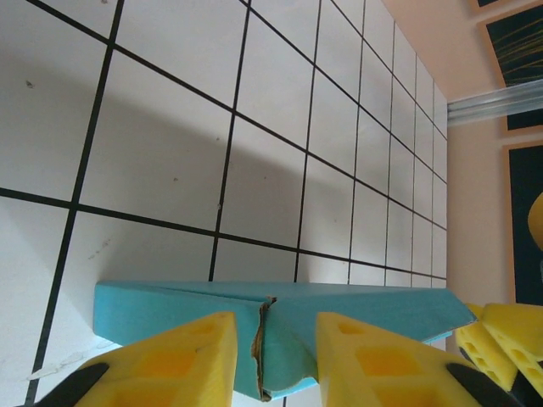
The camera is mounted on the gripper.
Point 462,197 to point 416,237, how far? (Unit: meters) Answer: 0.246 meters
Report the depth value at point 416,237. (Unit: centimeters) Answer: 56.1 centimeters
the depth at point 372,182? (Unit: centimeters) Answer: 45.0 centimeters
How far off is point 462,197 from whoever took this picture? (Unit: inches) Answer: 28.4 inches
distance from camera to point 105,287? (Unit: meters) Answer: 0.179 meters
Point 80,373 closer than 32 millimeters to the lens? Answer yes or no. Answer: No
